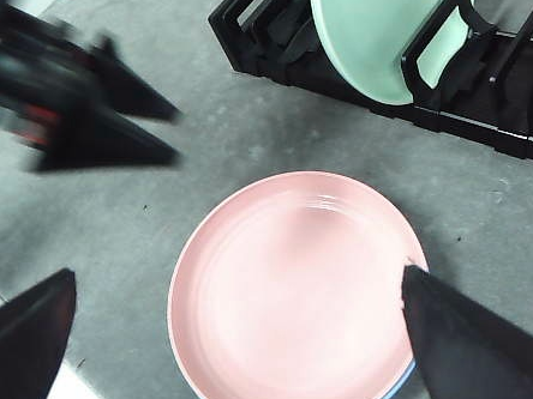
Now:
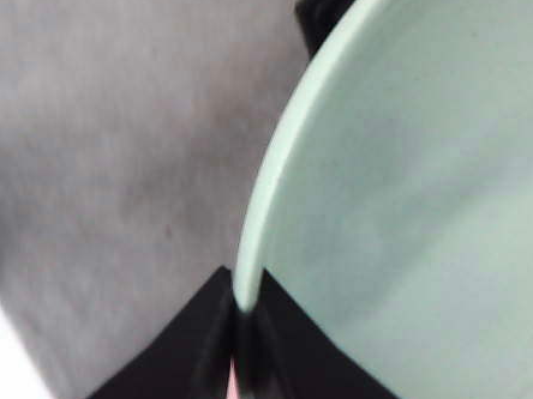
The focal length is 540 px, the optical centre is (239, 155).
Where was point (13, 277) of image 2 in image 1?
[22, 282]
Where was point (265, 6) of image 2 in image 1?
[199, 52]
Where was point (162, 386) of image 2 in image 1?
on the gripper
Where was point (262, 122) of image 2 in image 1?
[207, 116]
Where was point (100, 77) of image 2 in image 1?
hidden
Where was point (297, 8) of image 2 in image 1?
[211, 20]
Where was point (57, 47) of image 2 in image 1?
hidden
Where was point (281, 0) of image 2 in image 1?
[209, 45]
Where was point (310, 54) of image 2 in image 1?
[233, 63]
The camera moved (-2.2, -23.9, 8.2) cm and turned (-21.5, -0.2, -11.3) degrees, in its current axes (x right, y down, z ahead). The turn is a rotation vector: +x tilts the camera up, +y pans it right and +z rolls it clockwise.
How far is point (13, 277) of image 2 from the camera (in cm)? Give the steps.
In image 1: (22, 282)
Lens distortion: small
With the camera's turn undone = (22, 282) rotated by (21.5, 0.2, 11.3) degrees = (24, 33)
Disparity in y = 33 - 277 = -244 px
Pixels from centre = 33 - 155 = -122 px
Depth = (focal length * move down - pixels from centre * move ahead) / disparity = (540 * (-23.9) - (-122) * 8.2) / (-244) = (-12906 - (-1000.4)) / (-244) = -11905.6 / (-244) = 48.8 cm
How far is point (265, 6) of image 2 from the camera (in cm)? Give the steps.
In image 1: (199, 52)
Lens distortion: small
With the camera's turn undone = (199, 52) rotated by (21.5, 0.2, 11.3) degrees = (241, -192)
Disparity in y = -192 - 6 = -198 px
Pixels from centre = -192 - 155 = -347 px
Depth = (focal length * move down - pixels from centre * move ahead) / disparity = (540 * (-23.9) - (-347) * 8.2) / (-198) = (-12906 - (-2845.4)) / (-198) = -10060.6 / (-198) = 50.8 cm
